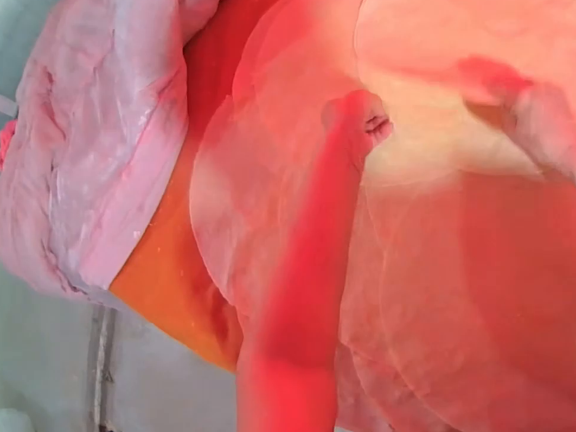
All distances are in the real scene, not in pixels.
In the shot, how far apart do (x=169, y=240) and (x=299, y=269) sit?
29.7 cm

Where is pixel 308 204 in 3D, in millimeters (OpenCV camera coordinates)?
(17, -9, 298)

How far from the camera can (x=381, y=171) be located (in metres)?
0.412

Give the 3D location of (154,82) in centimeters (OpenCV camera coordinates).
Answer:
(-20.2, -18.2, 47.6)

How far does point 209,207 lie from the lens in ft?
1.629

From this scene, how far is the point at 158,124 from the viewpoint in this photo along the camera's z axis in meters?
0.496

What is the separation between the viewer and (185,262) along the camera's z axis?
0.495 m

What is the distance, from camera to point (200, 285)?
0.480m

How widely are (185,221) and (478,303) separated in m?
0.394

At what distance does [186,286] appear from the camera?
0.487 m

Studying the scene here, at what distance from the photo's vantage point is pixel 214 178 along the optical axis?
501mm

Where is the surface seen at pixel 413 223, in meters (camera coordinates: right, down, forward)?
(0.141, 0.009, 0.391)

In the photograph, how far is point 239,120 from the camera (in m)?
0.499

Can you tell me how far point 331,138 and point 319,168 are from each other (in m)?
0.033

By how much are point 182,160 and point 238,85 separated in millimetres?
136

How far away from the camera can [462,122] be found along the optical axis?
380 millimetres
